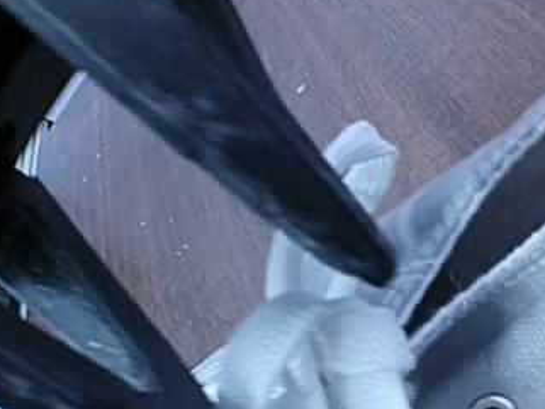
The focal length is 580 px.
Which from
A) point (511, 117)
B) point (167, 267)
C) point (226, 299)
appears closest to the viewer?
point (511, 117)

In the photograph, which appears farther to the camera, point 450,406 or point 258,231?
point 258,231

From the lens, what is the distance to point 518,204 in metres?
0.098

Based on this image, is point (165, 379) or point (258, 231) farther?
point (258, 231)

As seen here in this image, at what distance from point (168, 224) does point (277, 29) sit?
0.400 ft

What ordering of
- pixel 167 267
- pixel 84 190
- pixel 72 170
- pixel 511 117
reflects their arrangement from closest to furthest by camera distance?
pixel 511 117, pixel 167 267, pixel 84 190, pixel 72 170

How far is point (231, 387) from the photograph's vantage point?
7.8cm

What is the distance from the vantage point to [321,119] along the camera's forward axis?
243 mm

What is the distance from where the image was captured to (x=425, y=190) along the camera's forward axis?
0.115 meters

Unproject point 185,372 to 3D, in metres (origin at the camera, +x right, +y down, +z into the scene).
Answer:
(-0.014, 0.026, 0.088)

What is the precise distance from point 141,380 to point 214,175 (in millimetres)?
39

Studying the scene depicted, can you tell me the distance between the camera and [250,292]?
22.9 cm

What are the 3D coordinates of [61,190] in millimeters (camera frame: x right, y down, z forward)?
(-185, -15, 487)

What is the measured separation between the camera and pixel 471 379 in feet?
0.312

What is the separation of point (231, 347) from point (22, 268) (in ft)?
0.165

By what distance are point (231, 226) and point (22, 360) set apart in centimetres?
19.4

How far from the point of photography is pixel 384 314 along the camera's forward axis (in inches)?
3.22

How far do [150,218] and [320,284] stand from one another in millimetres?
247

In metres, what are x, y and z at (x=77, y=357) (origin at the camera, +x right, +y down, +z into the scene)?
(-0.027, 0.020, 0.074)

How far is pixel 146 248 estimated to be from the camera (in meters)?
0.314

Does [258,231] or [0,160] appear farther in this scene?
[258,231]

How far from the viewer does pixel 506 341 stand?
0.302 ft

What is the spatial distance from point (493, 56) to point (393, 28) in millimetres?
60
